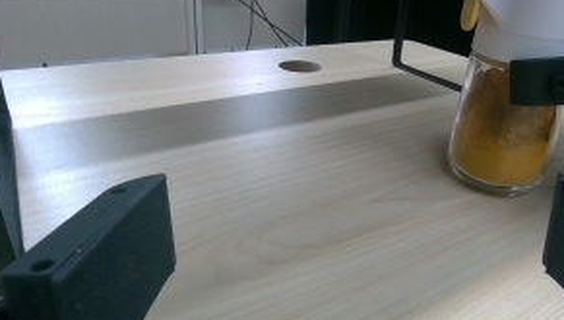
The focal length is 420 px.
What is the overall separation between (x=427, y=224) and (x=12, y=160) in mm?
273

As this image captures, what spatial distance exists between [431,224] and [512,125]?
8.6 cm

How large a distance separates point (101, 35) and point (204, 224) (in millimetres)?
1274

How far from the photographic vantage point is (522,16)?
235 millimetres

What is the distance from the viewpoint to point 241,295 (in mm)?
195

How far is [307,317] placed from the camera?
0.604 ft

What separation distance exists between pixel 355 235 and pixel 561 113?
6.40 inches

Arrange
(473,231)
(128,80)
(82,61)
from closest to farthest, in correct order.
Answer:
(473,231)
(128,80)
(82,61)

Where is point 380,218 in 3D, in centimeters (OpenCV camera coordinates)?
(6.0, 3.5, 25.0)

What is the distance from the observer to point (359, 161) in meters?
0.31

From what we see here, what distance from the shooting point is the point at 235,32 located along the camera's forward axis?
158.6 cm

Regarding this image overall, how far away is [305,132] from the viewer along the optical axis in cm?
35.5

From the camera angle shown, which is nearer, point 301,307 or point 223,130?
point 301,307

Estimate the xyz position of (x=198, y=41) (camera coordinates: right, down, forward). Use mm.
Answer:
(-287, -414, 1507)

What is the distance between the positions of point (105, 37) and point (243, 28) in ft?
1.58

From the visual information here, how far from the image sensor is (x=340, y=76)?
50.1cm

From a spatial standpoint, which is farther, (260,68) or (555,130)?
(260,68)

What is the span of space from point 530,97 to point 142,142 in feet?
0.88

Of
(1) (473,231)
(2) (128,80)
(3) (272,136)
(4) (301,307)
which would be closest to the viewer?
(4) (301,307)

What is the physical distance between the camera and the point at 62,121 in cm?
35.8

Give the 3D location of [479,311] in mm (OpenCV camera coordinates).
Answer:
(91, 70, 186)

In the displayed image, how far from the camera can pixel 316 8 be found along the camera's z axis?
1.60 m

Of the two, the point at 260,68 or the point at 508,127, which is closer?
the point at 508,127
